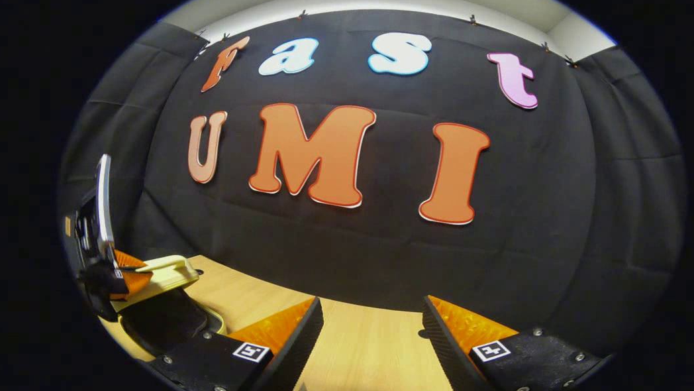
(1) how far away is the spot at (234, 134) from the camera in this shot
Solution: It's roughly 654 millimeters from the lens.
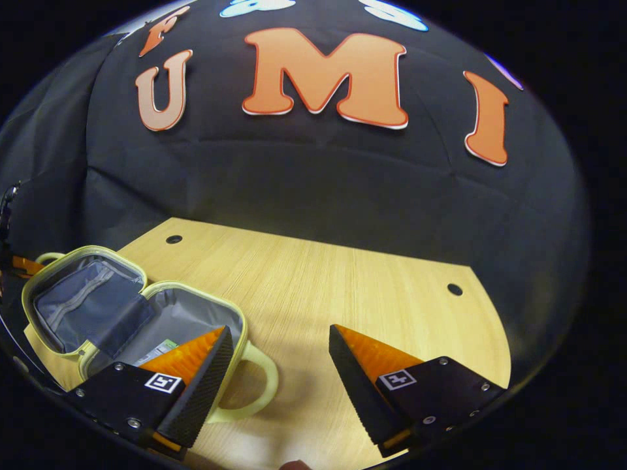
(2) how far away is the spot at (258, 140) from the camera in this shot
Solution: It's roughly 446 millimeters from the lens.
